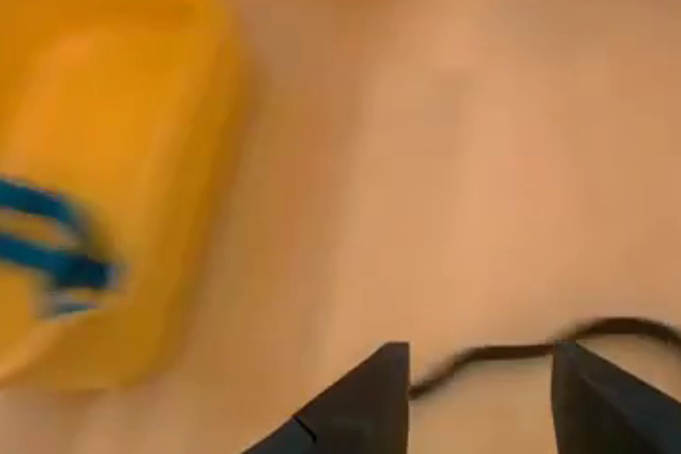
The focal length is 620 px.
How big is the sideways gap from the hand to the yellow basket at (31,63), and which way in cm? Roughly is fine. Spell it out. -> Left twenty-one centimetres
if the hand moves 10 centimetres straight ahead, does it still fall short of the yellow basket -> Yes
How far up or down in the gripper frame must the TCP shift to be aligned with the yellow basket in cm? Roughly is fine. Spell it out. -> Up four centimetres
